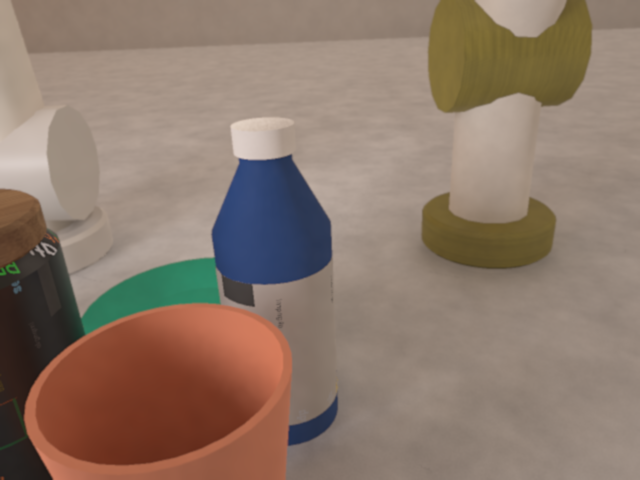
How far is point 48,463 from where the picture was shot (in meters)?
0.149

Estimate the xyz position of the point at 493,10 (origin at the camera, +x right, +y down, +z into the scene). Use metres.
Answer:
(0.130, -0.173, 0.394)

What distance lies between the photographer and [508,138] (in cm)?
44.0

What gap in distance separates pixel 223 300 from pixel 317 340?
5.3 centimetres

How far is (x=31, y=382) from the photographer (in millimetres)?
215

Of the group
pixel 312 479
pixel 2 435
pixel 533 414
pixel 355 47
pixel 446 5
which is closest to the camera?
pixel 2 435

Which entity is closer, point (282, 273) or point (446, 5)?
point (282, 273)

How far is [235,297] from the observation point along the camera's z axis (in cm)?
25.8

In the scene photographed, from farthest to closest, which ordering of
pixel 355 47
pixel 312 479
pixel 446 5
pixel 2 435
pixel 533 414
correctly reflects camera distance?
pixel 355 47 > pixel 446 5 > pixel 533 414 > pixel 312 479 > pixel 2 435

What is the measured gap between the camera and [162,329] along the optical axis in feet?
0.705

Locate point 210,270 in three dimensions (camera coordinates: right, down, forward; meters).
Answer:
(-0.097, 0.027, 0.464)

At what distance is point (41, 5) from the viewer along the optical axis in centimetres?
312.4

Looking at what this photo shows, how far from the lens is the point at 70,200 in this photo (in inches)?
18.84

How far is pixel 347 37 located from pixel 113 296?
2968 mm

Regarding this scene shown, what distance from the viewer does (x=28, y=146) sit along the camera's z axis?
17.38 inches

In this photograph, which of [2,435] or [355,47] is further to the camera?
[355,47]

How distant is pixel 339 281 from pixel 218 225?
21.8cm

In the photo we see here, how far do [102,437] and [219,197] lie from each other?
0.489 m

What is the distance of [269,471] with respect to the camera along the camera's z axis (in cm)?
17.1

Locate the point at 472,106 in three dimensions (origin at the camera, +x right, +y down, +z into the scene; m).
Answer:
(0.127, -0.111, 0.435)

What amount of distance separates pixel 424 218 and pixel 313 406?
26.4 centimetres

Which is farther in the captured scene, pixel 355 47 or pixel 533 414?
pixel 355 47

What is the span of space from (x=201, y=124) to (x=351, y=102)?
367mm
